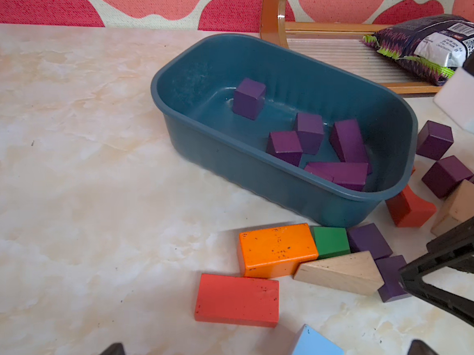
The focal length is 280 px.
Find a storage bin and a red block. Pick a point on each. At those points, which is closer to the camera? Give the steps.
Storage bin: at (210, 145), depth ≈ 24.0 cm
Red block: at (236, 300), depth ≈ 19.9 cm
Compare the depths: 19.9 < 24.0
Closer: red block
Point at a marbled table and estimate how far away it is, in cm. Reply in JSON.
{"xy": [1, 171], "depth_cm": 25.3}
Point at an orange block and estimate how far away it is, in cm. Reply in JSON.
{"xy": [277, 249], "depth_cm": 21.2}
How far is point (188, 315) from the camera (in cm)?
20.4
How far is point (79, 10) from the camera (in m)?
0.434
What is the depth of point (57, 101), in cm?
31.5
